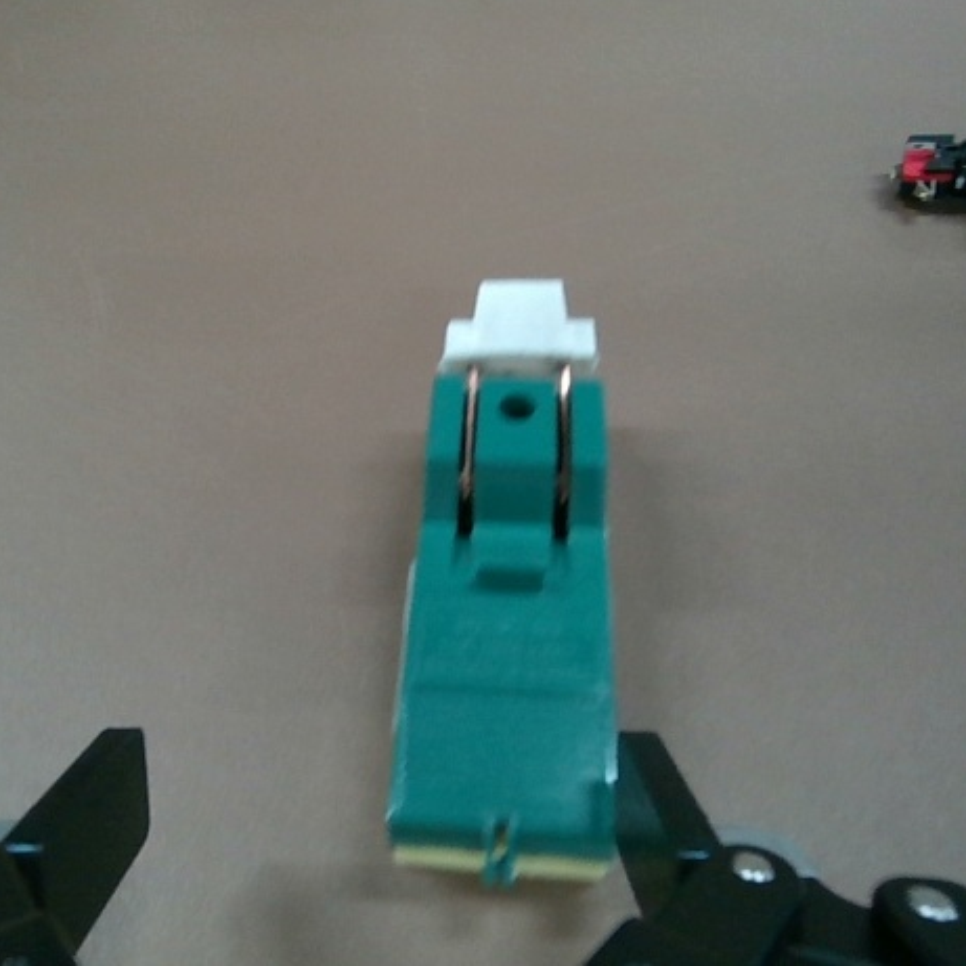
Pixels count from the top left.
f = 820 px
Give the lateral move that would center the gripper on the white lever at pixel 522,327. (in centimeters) 3.3 cm right, approximately.
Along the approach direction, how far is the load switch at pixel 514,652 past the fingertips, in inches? Close to 0.2 in.
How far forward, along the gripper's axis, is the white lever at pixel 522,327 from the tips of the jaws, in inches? 1.9 in or so.
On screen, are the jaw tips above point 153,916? Yes.
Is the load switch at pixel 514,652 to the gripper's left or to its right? Hmm, right.
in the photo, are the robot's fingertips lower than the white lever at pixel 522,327 Yes.
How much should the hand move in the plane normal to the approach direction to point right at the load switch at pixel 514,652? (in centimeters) Move the gripper 2.7 cm right and 2.5 cm up.
